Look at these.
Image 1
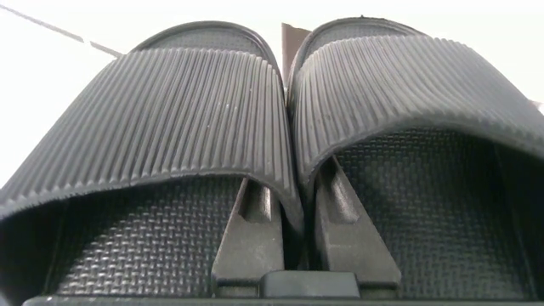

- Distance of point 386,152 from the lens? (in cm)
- about 10.9 centimeters
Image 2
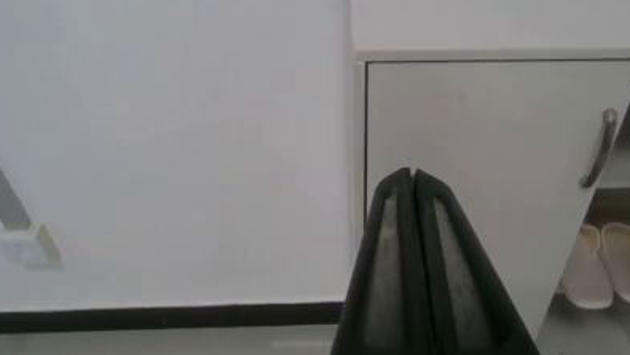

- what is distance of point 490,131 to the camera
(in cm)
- about 53.5 centimeters
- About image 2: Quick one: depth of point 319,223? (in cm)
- about 105.8 centimeters
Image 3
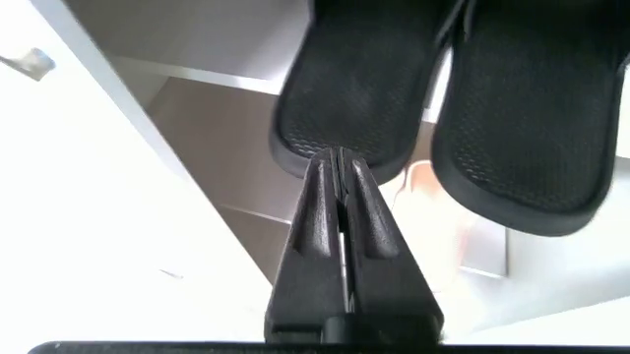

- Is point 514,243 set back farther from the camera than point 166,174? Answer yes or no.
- yes
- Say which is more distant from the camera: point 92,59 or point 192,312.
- point 192,312
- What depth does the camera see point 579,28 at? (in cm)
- about 18.1 centimeters
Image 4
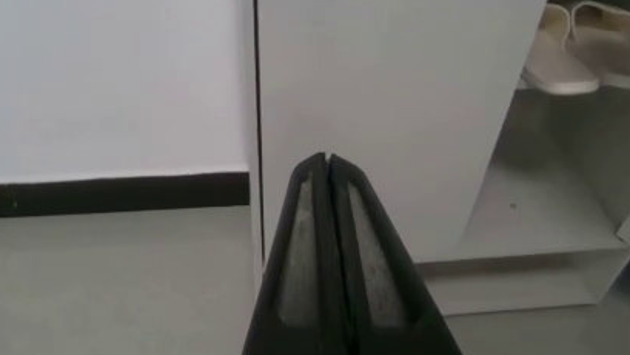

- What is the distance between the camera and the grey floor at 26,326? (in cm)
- about 77.2 centimeters
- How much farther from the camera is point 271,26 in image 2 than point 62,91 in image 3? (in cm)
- 65.2 centimeters
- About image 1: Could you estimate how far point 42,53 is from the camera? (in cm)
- about 143.5 centimeters
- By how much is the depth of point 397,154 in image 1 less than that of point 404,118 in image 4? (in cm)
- 44.0 centimeters
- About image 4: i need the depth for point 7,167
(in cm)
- about 86.9 centimeters
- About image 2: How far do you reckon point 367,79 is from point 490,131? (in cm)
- about 14.8 centimeters
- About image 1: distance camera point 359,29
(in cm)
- about 14.5 centimeters
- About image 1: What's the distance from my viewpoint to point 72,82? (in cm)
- about 135.2 centimeters
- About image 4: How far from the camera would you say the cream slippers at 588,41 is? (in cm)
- about 68.8 centimeters
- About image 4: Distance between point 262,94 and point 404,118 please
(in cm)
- about 15.8 centimeters
